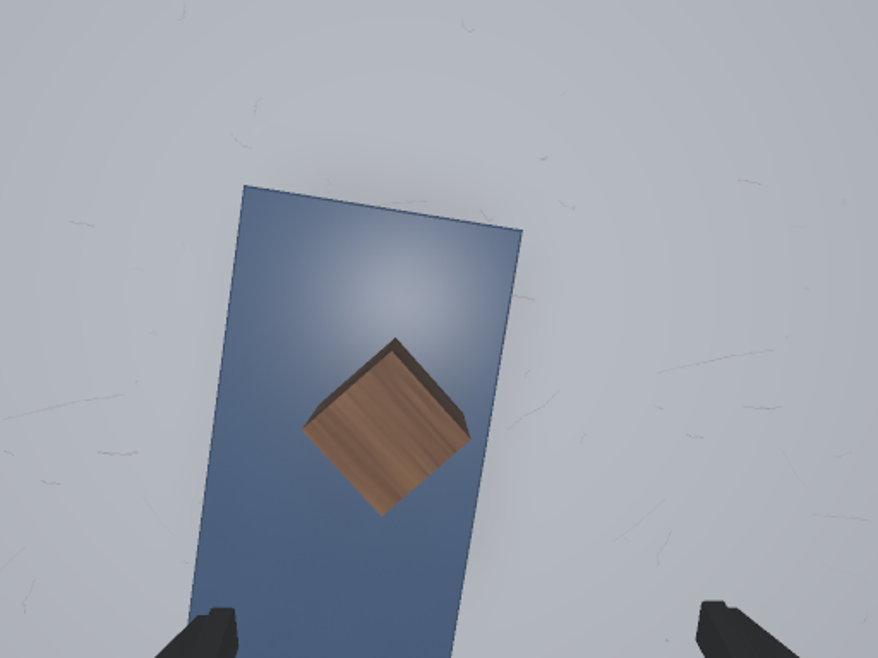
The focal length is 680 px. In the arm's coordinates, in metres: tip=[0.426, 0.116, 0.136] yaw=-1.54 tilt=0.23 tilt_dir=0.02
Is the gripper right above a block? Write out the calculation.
Block: at (388, 427)
Where the gripper would land: (451, 495)
Offset right in the image ≈ -0.018 m
Offset up in the image ≈ 0.031 m
Image right, in the arm's axes = (cos(yaw), sin(yaw)) = (cos(-1.54), sin(-1.54)) = (0.031, -1.000)
Image up, in the arm's axes = (-sin(yaw), cos(yaw)) = (1.000, 0.031)
Move = offset right · image right + offset up · image up = -0.018 · (0.031, -1.000) + 0.031 · (1.000, 0.031) = (0.030, 0.019) m
New position = tip + move = (0.426, 0.116) + (0.030, 0.019) = (0.456, 0.135) m
Length of the move = √(0.030² + 0.019²) = 0.036 m
Lined up (within 0.02 m)? 0.036 ≥ 0.02, so no
